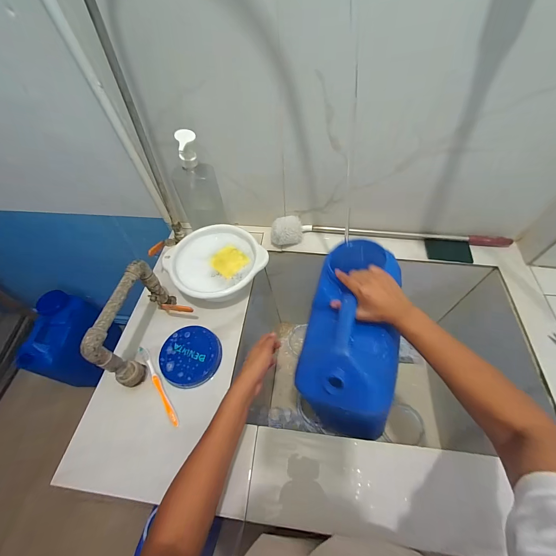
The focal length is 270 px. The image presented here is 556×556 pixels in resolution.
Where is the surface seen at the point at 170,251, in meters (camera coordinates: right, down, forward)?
(-0.246, -0.061, 0.618)

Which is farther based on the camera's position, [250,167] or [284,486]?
[250,167]

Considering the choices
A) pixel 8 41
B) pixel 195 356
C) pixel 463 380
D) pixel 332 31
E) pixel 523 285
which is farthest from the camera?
pixel 8 41

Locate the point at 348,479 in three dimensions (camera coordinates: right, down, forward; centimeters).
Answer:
(11.8, 33.7, 45.3)

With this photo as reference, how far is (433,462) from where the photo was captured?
44.0 cm

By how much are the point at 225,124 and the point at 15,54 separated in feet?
2.61

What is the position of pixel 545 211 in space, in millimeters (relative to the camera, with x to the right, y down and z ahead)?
(588, -146, 594)

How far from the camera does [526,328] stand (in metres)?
0.56

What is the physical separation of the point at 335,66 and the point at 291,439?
0.65m

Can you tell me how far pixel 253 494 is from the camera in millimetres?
441

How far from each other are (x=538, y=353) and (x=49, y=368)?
5.330 ft

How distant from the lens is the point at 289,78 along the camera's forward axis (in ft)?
1.59

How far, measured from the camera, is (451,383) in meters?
0.37

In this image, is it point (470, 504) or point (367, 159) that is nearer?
point (470, 504)

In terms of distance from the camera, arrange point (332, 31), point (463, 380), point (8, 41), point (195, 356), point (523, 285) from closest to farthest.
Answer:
1. point (463, 380)
2. point (332, 31)
3. point (195, 356)
4. point (523, 285)
5. point (8, 41)

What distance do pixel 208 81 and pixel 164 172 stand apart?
228mm

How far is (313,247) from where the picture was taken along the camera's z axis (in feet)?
2.37

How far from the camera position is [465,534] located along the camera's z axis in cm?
38.1

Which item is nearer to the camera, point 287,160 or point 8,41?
point 287,160

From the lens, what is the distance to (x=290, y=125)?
1.771 ft

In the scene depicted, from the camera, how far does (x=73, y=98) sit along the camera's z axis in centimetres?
106.1

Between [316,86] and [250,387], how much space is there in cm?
53.0

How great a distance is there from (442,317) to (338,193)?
1.599ft
